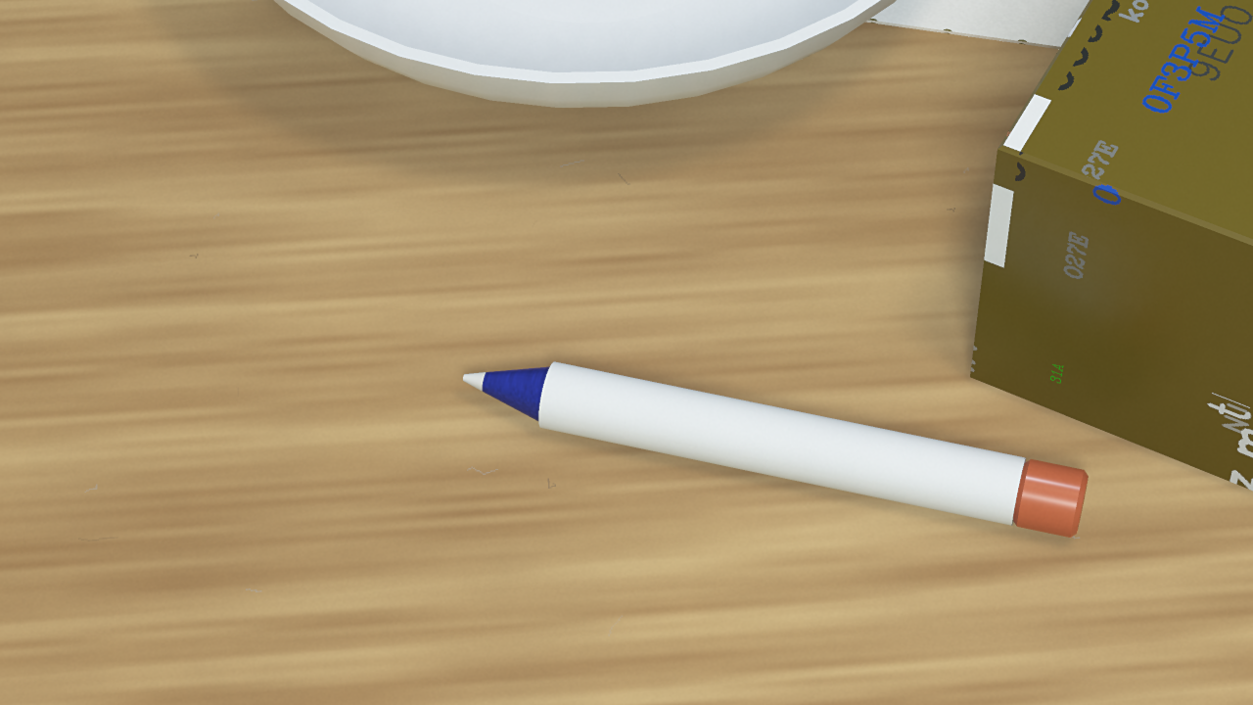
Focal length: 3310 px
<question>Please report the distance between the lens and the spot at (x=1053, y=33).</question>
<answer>~73.5 cm</answer>
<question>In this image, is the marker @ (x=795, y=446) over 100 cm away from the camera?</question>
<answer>no</answer>
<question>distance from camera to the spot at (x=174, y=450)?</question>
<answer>~66.7 cm</answer>
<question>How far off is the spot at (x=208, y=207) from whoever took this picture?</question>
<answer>~70.7 cm</answer>
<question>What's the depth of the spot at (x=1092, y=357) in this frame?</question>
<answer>~65.1 cm</answer>
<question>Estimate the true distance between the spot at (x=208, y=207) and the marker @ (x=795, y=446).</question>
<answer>~14.3 cm</answer>
